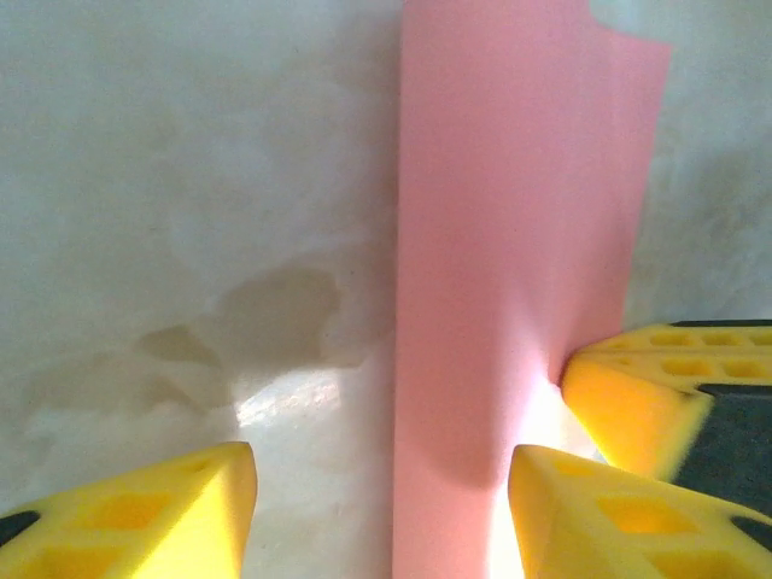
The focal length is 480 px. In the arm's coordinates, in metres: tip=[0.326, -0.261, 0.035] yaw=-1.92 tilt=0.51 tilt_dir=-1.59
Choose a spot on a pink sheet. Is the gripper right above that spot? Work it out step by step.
Pink sheet: pixel (532, 103)
Where the gripper would land: (339, 416)
Gap right in the picture ≈ 0.049 m
Gap up in the picture ≈ 0.070 m
Picture right, in the arm's axes = (cos(yaw), sin(yaw)) = (cos(-1.92), sin(-1.92)) = (-0.342, -0.940)
Picture up, in the arm's axes = (-sin(yaw), cos(yaw)) = (0.940, -0.342)
Move = gap right × picture right + gap up × picture up = 0.049 × (-0.342, -0.940) + 0.070 × (0.940, -0.342) = (0.049, -0.070) m
New position = tip + move = (0.326, -0.261) + (0.049, -0.070) = (0.375, -0.331) m
Distance to move = √(0.049² + (-0.070)²) = 0.085 m
Lined up (within 0.02 m)? 0.085 ≥ 0.02, so no
